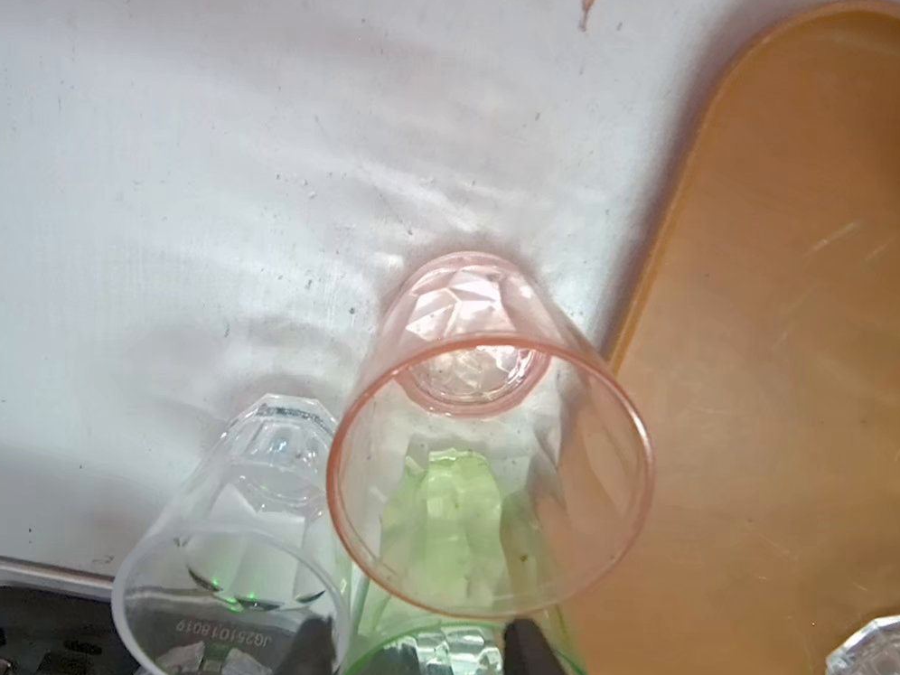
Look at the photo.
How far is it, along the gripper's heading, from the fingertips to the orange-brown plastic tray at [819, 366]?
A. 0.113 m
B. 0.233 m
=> A. 0.113 m
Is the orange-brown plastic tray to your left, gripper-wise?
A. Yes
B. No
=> B. No
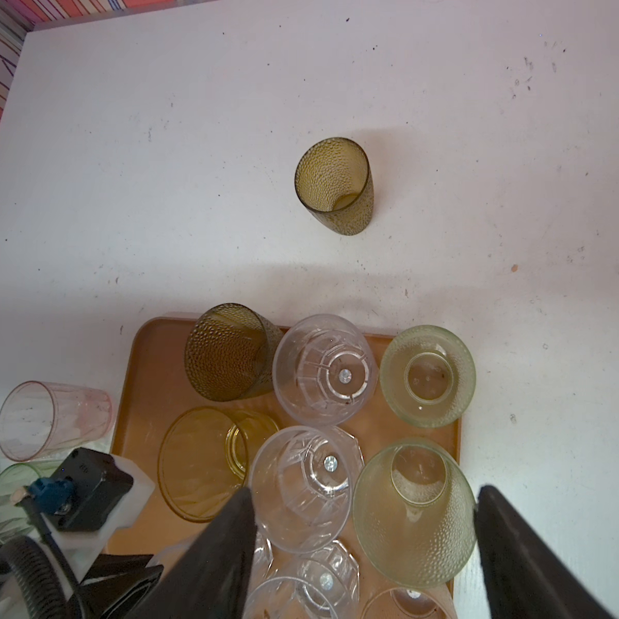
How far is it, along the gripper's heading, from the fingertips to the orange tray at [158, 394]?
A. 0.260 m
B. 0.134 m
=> A. 0.260 m
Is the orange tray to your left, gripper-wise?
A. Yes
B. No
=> A. Yes
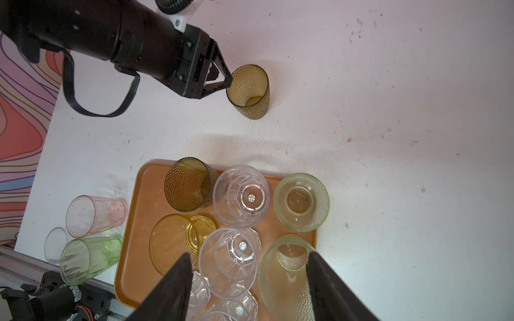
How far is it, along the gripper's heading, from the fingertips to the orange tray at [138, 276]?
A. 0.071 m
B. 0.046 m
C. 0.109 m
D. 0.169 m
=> D. 0.169 m
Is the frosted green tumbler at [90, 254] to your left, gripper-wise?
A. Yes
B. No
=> A. Yes
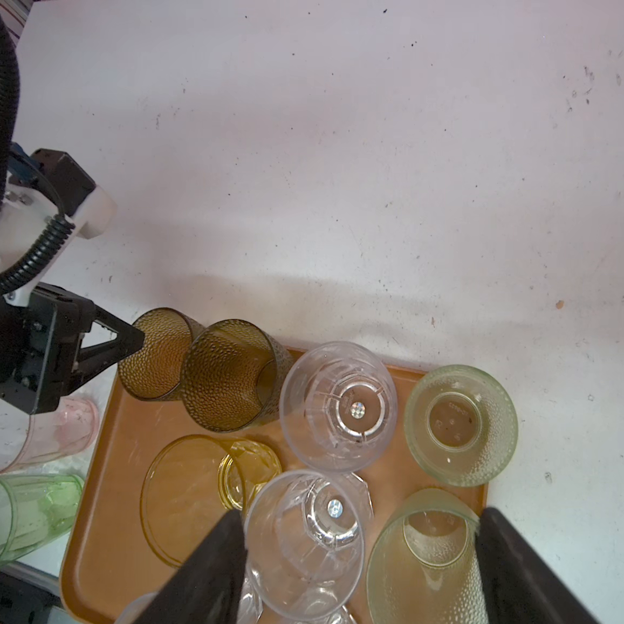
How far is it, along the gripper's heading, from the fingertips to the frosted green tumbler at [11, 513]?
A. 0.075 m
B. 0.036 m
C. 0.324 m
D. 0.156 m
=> D. 0.156 m
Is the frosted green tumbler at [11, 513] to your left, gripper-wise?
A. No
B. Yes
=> B. Yes
